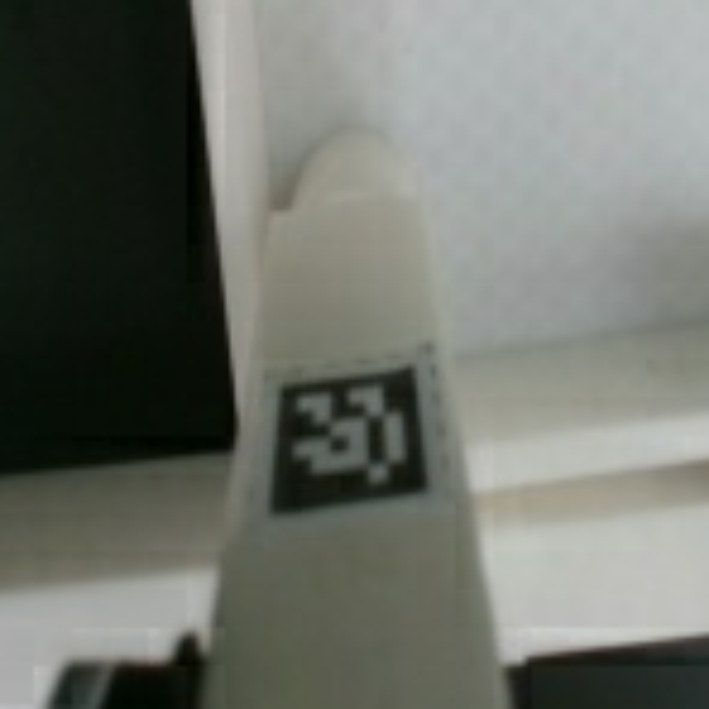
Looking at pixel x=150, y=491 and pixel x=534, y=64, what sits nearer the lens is pixel x=534, y=64.
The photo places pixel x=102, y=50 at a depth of 17.7 centimeters.
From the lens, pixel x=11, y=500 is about 20.1 centimeters away.
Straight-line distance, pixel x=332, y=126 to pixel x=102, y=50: 5.3 centimeters.
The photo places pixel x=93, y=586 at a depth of 17.9 centimeters.
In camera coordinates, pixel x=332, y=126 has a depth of 17.5 centimeters.
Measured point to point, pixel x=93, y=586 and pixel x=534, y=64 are 12.0 centimeters apart.
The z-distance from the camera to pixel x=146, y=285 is 19.1 centimeters.
